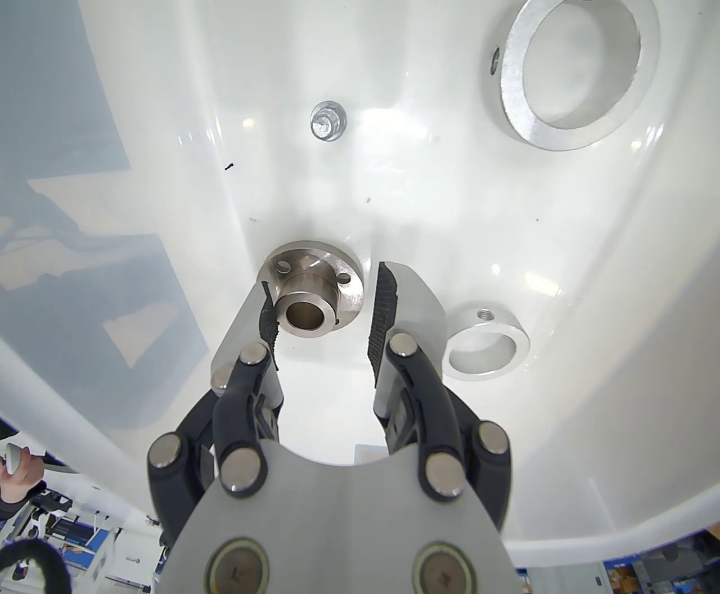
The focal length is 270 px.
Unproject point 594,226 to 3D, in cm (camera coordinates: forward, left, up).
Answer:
(11.3, -11.2, 2.8)

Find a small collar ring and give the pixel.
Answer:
[484,365]

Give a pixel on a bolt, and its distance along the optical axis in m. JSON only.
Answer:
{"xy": [327, 120], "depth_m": 0.096}

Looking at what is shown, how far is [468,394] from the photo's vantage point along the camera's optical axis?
0.657ft

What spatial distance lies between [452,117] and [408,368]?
8.9 cm

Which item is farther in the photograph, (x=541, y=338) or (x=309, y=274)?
(x=541, y=338)

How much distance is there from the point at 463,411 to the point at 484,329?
0.258ft

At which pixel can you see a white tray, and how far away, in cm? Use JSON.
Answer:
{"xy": [563, 235], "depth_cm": 11.7}

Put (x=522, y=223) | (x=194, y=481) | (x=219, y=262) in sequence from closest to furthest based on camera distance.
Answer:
(x=194, y=481) → (x=522, y=223) → (x=219, y=262)

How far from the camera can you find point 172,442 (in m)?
0.067

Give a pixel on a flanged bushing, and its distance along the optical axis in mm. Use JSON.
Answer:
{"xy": [338, 269], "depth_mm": 127}

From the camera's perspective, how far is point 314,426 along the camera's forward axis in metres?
0.248

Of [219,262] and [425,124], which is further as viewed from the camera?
[219,262]

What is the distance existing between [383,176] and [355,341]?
0.333ft

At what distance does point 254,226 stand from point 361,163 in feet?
0.189

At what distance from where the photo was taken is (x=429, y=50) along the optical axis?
8.3 cm

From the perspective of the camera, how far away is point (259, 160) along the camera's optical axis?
10.9cm

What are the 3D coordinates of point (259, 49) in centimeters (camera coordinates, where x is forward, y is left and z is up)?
(8.6, 2.8, 8.0)

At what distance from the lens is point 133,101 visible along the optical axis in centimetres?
9.8

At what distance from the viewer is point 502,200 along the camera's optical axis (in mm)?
110

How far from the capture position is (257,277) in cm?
14.7

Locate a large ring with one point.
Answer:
(518, 111)
